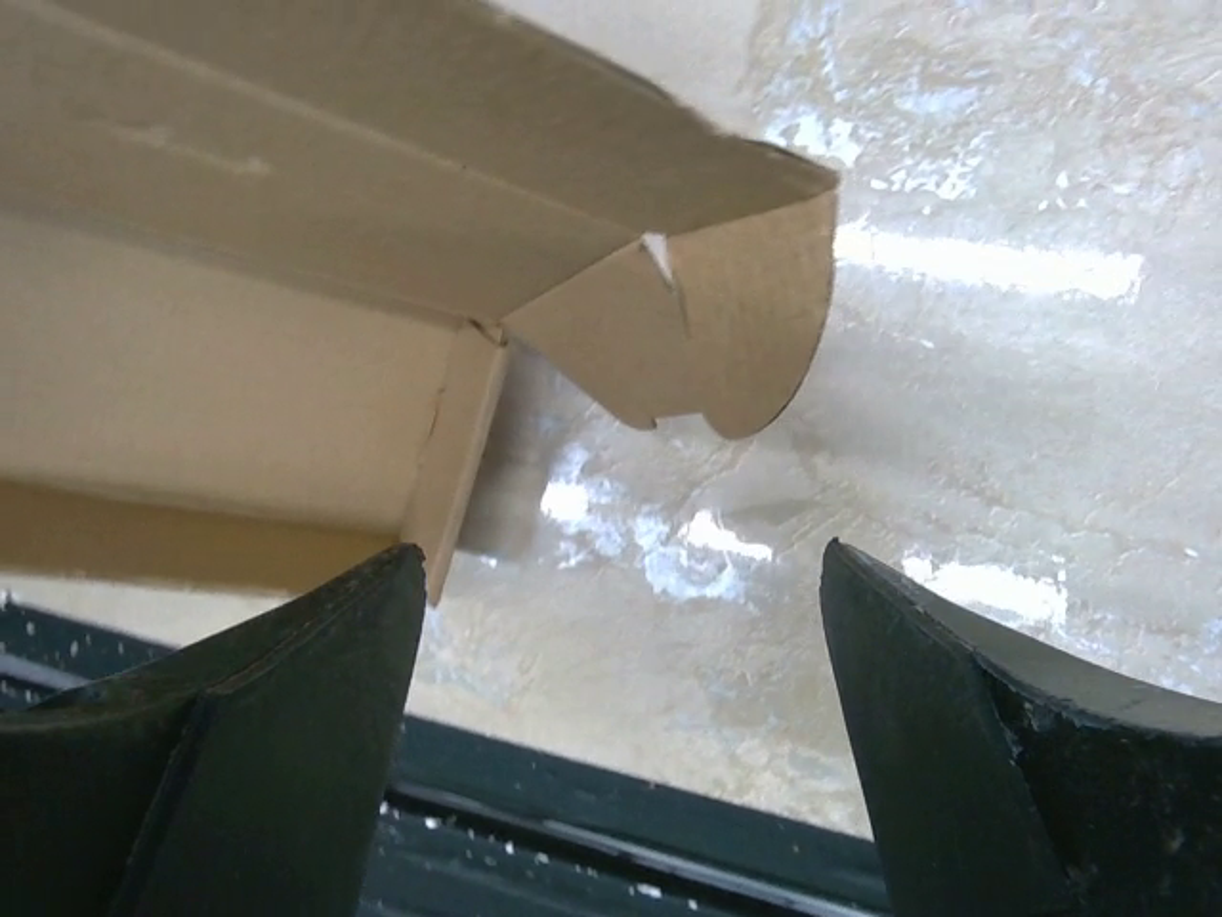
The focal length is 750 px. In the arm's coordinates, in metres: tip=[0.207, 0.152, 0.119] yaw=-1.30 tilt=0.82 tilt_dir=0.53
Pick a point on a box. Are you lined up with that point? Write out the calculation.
Box: pixel (287, 224)
Going straight down, the gripper lands at: (709, 495)
Error right in the image ≈ -0.079 m
Error up in the image ≈ 0.072 m
Image right, in the arm's axes = (cos(yaw), sin(yaw)) = (cos(-1.30), sin(-1.30)) = (0.267, -0.964)
Image up, in the arm's axes = (-sin(yaw), cos(yaw)) = (0.964, 0.267)
Move = error right × image right + error up × image up = -0.079 × (0.267, -0.964) + 0.072 × (0.964, 0.267) = (0.048, 0.095) m
Goal = tip + move = (0.207, 0.152) + (0.048, 0.095) = (0.255, 0.247) m
Length of the move = √(0.048² + 0.095²) = 0.106 m
Lined up (within 0.02 m)? 0.106 ≥ 0.02, so no
